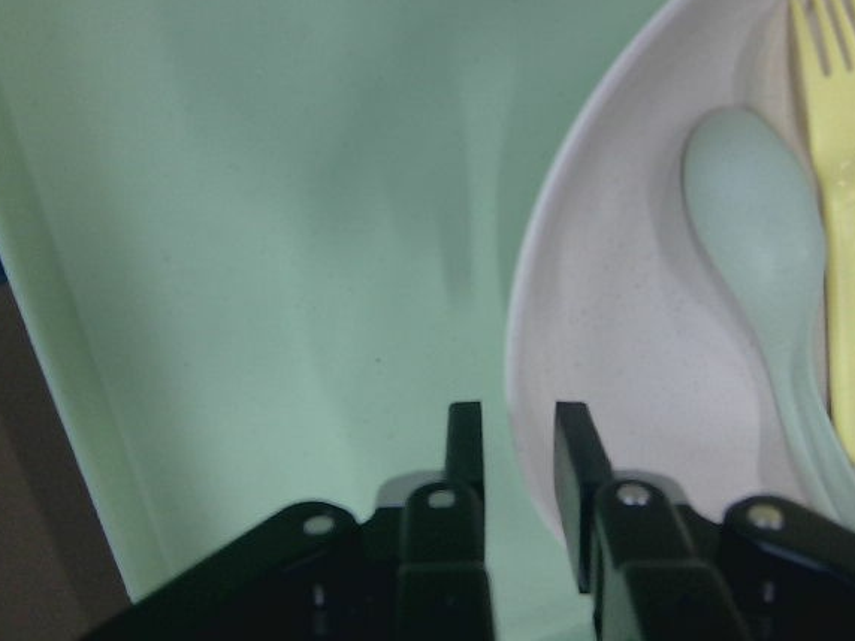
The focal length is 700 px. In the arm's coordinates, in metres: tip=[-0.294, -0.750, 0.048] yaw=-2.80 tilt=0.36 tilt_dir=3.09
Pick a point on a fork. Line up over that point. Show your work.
Fork: at (845, 88)
Spot straight below the gripper: (521, 450)
Gap right in the picture ~ 0.108 m
Gap up in the picture ~ 0.073 m
Picture right, in the arm's axes = (cos(yaw), sin(yaw)) = (cos(-2.80), sin(-2.80)) = (-0.942, -0.335)
Picture up, in the arm's axes = (-sin(yaw), cos(yaw)) = (0.335, -0.942)
Move = gap right * picture right + gap up * picture up = 0.108 * (-0.942, -0.335) + 0.073 * (0.335, -0.942) = (-0.077, -0.105) m
Target = tip + move = (-0.294, -0.750) + (-0.077, -0.105) = (-0.371, -0.855) m
Distance to move = sqrt((-0.077)**2 + (-0.105)**2) = 0.130 m
Lined up before moving (within 0.02 m)? 0.130 >= 0.02, so no
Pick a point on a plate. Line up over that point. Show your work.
Plate: at (627, 326)
Spot straight below the gripper: (521, 450)
Gap right in the picture ~ 0.052 m
Gap up in the picture ~ 0.005 m
Picture right, in the arm's axes = (cos(yaw), sin(yaw)) = (cos(-2.80), sin(-2.80)) = (-0.942, -0.335)
Picture up, in the arm's axes = (-sin(yaw), cos(yaw)) = (0.335, -0.942)
Move = gap right * picture right + gap up * picture up = 0.052 * (-0.942, -0.335) + 0.005 * (0.335, -0.942) = (-0.047, -0.022) m
Target = tip + move = (-0.294, -0.750) + (-0.047, -0.022) = (-0.341, -0.772) m
Distance to move = sqrt((-0.047)**2 + (-0.022)**2) = 0.052 m
Lined up before moving (within 0.02 m)? 0.052 >= 0.02, so no
